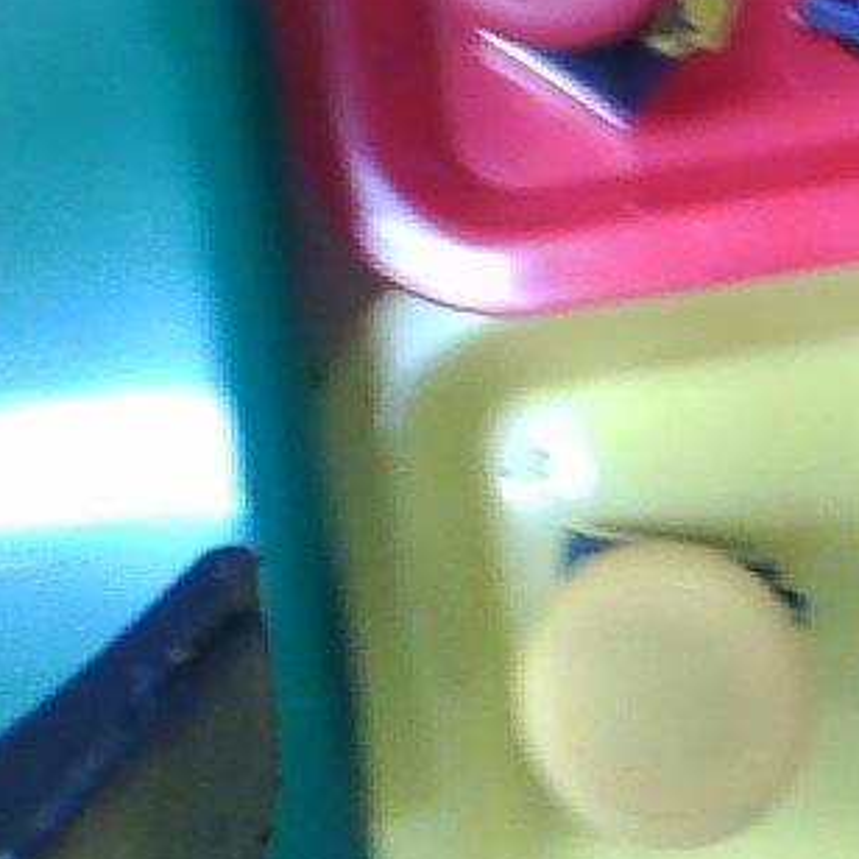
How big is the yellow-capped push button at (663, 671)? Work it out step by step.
Actual size ≈ 3.8 cm
Opposite edges: (663, 542), (663, 843)
Apparent size = 843 − 542 = 301 px
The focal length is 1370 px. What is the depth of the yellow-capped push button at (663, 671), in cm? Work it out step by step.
Depth = focal length × actual size ÷ apparent size = 1370 × 3.8 ÷ 301 = 17.3 cm
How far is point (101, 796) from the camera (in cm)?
7.7
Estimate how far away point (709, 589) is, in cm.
17.9
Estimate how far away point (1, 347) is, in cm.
19.2
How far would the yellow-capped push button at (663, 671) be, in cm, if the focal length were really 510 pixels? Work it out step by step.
Depth = focal length × actual size ÷ apparent size = 510 × 3.8 ÷ 301 = 6.4 cm
